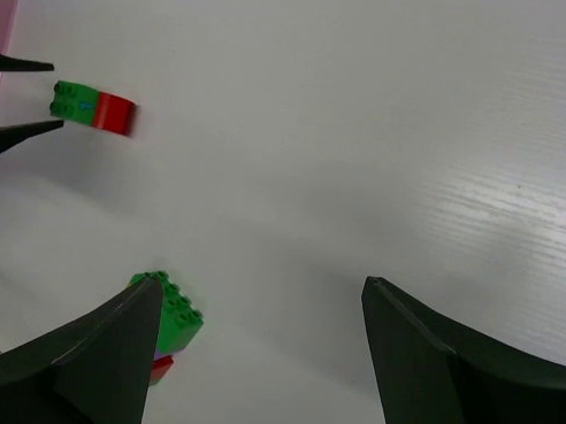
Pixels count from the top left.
in the photo, does the small green lego at (x=75, y=101) have to go down or up to get to the red lego at (x=167, y=363)?
A. up B. down
=> B
To place the small green lego at (x=75, y=101) at the red lego at (x=167, y=363), which direction across the image would it travel, left or right?
A. left B. right
=> B
Can you tell me which way the gripper should slide sideways to avoid the block at (x=114, y=116)?
A. left B. right
=> B
Up or down in the image: which way must the block at (x=114, y=116) move to reach the red lego at (x=167, y=363)?
A. down B. up
=> A
